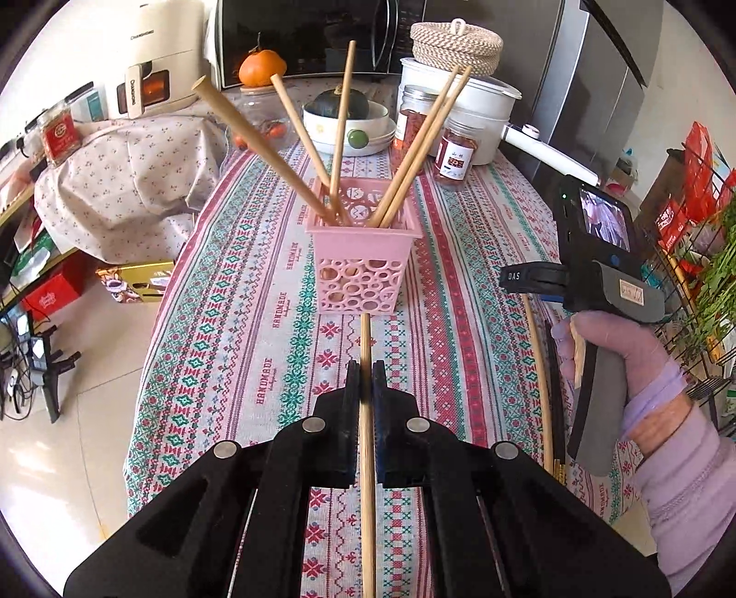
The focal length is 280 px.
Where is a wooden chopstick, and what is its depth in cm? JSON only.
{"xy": [218, 102], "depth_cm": 8.5}
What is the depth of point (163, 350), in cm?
21.2
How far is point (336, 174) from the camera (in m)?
0.209
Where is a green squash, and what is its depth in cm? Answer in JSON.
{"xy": [325, 104], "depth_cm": 39.1}
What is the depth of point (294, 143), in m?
0.472
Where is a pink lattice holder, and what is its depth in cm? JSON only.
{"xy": [359, 262], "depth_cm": 20.8}
